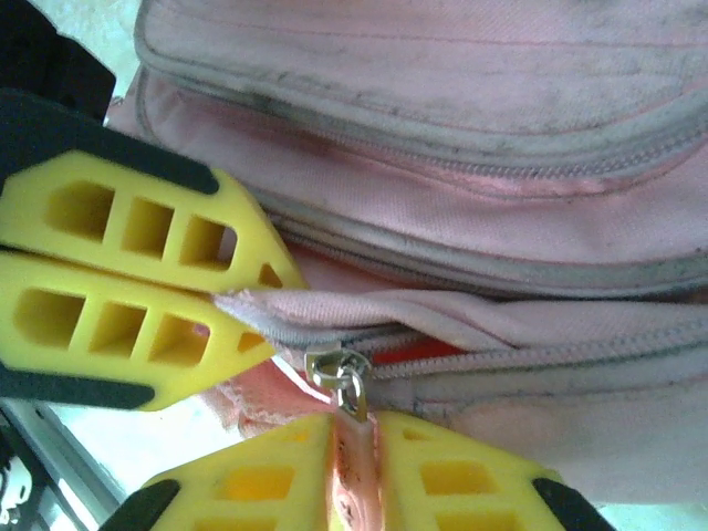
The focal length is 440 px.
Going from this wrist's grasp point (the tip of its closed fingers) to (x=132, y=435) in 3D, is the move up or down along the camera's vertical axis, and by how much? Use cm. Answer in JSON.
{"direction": "down", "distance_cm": 7.4}

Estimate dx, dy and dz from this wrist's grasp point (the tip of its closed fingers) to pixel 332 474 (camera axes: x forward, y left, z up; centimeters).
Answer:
(-0.7, 0.5, -0.5)

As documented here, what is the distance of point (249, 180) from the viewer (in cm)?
12.5

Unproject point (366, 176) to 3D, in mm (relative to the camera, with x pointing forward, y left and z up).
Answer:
(113, -3, 24)

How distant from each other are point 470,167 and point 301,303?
0.048 m

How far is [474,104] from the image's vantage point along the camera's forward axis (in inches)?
3.78

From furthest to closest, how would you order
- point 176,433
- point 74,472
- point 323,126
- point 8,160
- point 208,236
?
point 74,472, point 176,433, point 323,126, point 208,236, point 8,160

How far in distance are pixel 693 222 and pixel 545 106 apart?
35mm

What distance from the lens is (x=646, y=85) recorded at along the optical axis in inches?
3.27

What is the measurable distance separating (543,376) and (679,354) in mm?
23

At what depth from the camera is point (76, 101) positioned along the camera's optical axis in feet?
0.387

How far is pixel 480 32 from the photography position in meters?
0.101

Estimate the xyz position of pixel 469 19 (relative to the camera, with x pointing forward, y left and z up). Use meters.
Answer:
(0.103, -0.027, 0.060)

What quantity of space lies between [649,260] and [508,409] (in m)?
0.038

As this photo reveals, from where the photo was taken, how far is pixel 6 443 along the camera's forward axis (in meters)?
0.357

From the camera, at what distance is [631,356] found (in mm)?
76

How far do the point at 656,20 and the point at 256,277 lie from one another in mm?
95

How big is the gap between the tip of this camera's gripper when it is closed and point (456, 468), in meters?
0.028

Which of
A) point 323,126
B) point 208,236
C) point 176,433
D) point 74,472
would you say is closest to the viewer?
point 208,236

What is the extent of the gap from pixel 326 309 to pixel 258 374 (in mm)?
48

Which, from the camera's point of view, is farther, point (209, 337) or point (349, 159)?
point (349, 159)

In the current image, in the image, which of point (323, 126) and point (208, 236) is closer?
point (208, 236)

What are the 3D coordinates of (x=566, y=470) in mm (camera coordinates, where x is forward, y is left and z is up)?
(82, -41, -38)

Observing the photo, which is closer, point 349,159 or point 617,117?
point 617,117

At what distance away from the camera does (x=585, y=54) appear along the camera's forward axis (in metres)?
0.090

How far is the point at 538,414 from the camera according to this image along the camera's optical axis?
0.081 meters

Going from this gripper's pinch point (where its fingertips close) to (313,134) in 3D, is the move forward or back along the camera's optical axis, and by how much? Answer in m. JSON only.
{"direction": "forward", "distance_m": 0.025}
